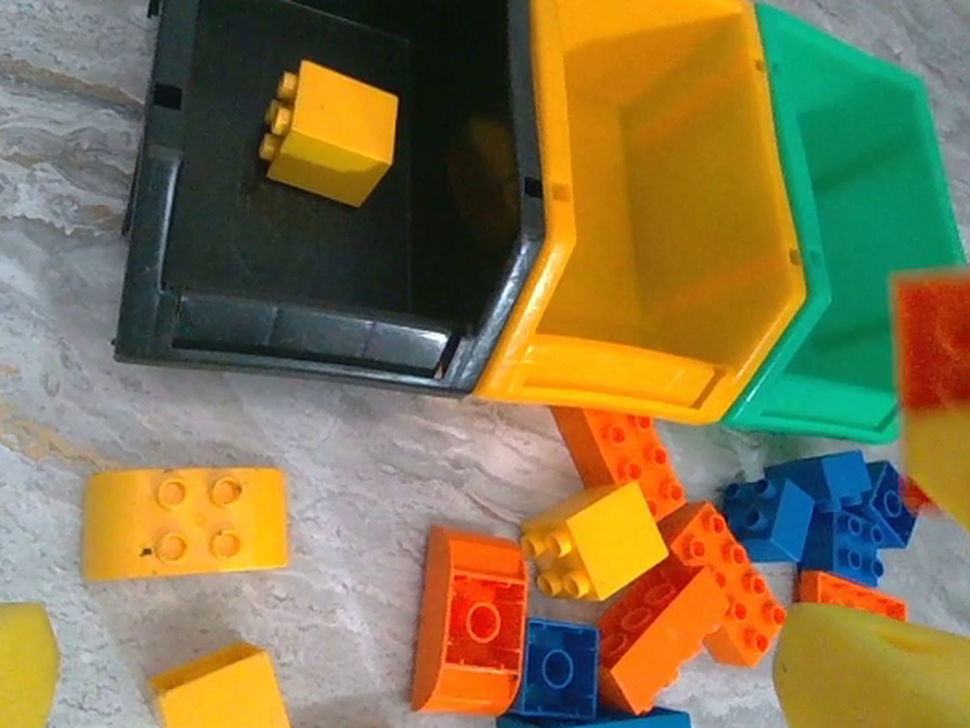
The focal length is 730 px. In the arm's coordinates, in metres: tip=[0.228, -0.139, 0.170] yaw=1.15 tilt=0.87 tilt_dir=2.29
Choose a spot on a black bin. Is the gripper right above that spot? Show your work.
Black bin: pixel (303, 326)
Going straight down, the gripper lands at: (194, 623)
Error right in the picture ≈ 0.018 m
Error up in the picture ≈ 0.089 m
Picture right, in the arm's axes = (cos(yaw), sin(yaw)) = (cos(1.15), sin(1.15)) = (0.408, 0.913)
Picture up, in the arm's axes = (-sin(yaw), cos(yaw)) = (-0.913, 0.408)
Move = error right × picture right + error up × picture up = 0.018 × (0.408, 0.913) + 0.089 × (-0.913, 0.408) = (-0.074, 0.053) m
Target = tip + move = (0.228, -0.139) + (-0.074, 0.053) = (0.154, -0.086) m
Length of the move = √((-0.074)² + 0.053²) = 0.091 m
Lined up (within 0.02 m)? 0.091 ≥ 0.02, so no
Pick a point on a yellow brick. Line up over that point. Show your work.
Yellow brick: pixel (331, 132)
Going straight down, the gripper lands at: (194, 623)
Error right in the picture ≈ 0.024 m
Error up in the picture ≈ 0.163 m
Picture right, in the arm's axes = (cos(yaw), sin(yaw)) = (cos(1.15), sin(1.15)) = (0.408, 0.913)
Picture up, in the arm's axes = (-sin(yaw), cos(yaw)) = (-0.913, 0.408)
Move = error right × picture right + error up × picture up = 0.024 × (0.408, 0.913) + 0.163 × (-0.913, 0.408) = (-0.139, 0.088) m
Target = tip + move = (0.228, -0.139) + (-0.139, 0.088) = (0.089, -0.051) m
Length of the move = √((-0.139)² + 0.088²) = 0.165 m
Already lined up (within 0.02 m)? 0.165 ≥ 0.02, so no
